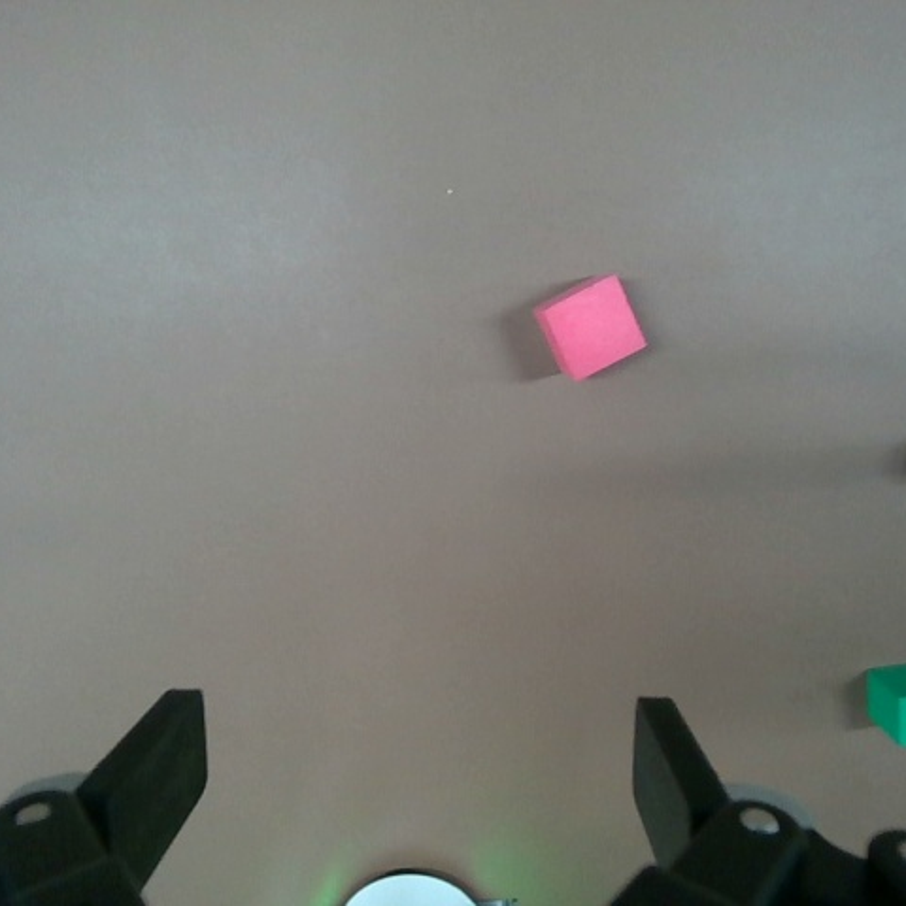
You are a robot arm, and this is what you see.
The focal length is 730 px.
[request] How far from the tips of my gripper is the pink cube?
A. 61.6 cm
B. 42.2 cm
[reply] B
